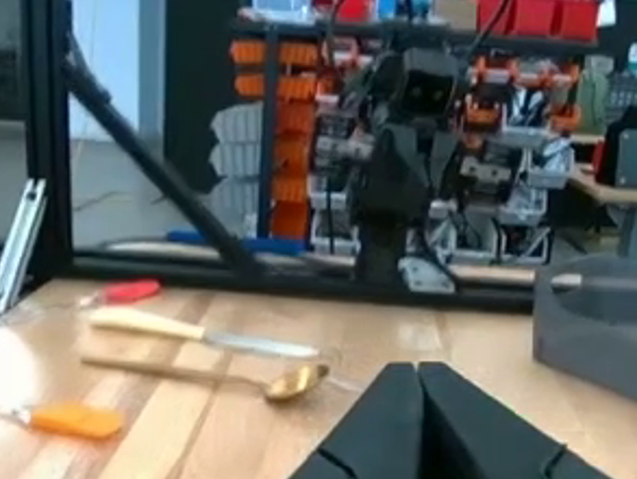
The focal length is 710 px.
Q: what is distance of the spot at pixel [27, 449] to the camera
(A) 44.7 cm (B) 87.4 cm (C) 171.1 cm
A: A
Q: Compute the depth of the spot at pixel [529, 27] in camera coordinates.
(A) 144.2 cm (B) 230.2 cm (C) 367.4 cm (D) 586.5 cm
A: B
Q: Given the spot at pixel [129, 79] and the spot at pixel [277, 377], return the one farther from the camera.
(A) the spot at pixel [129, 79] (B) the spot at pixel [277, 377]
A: A
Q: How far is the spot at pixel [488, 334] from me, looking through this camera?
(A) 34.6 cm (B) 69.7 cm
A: B
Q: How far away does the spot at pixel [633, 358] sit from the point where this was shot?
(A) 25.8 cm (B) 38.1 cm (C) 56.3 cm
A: C
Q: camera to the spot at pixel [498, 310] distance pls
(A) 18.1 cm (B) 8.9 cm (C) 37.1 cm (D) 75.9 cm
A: D
